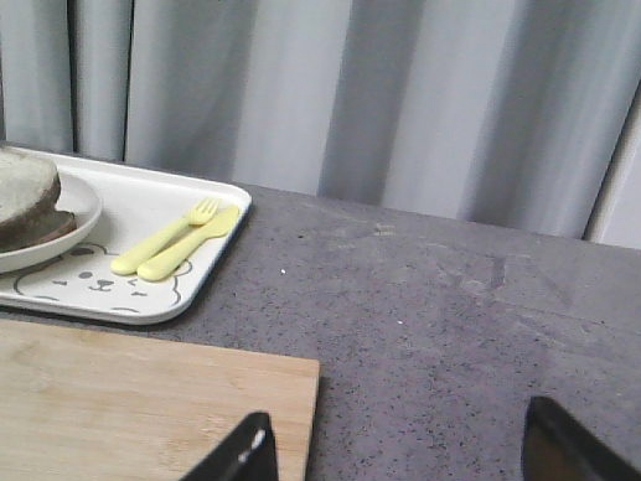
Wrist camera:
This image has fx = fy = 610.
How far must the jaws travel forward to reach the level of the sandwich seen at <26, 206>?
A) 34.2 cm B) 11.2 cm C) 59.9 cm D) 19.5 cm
A) 34.2 cm
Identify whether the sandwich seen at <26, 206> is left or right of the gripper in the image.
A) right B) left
B) left
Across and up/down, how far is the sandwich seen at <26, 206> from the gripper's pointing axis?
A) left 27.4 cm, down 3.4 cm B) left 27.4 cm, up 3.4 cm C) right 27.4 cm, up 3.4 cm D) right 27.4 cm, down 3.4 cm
A) left 27.4 cm, down 3.4 cm
